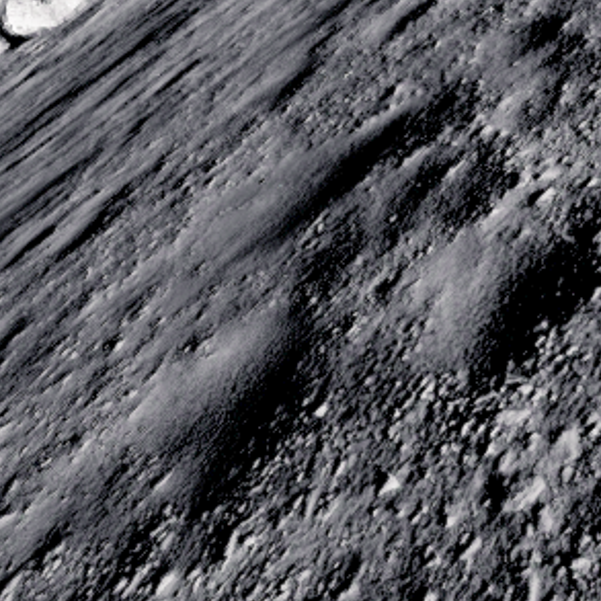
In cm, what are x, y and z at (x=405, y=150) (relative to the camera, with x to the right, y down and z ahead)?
(59, -82, 358)

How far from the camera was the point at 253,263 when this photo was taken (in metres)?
3.64

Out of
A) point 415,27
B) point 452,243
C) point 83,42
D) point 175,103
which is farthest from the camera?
point 83,42

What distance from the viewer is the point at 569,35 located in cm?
343

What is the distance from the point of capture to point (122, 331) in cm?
399

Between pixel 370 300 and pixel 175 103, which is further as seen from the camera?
pixel 175 103

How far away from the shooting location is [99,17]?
20.7m

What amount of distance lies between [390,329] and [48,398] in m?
2.22

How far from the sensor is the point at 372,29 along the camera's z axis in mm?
5848

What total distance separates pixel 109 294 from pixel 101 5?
20284 millimetres

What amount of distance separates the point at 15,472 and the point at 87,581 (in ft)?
3.74

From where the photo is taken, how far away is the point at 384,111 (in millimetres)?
4204

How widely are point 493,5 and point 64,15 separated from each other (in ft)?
71.1

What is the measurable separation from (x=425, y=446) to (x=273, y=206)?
2453 millimetres

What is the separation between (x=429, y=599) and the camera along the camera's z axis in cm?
155

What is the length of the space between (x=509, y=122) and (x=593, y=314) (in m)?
1.54

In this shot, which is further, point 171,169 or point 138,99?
point 138,99

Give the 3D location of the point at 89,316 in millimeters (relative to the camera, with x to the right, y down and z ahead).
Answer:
(-1280, 110, 4473)

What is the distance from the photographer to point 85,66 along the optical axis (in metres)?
16.1

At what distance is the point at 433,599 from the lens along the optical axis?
1542 millimetres

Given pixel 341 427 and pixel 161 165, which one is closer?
pixel 341 427

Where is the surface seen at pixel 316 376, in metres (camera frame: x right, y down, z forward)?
(0.08, 0.29, 2.52)

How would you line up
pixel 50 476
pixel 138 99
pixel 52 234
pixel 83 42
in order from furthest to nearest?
pixel 83 42, pixel 138 99, pixel 52 234, pixel 50 476
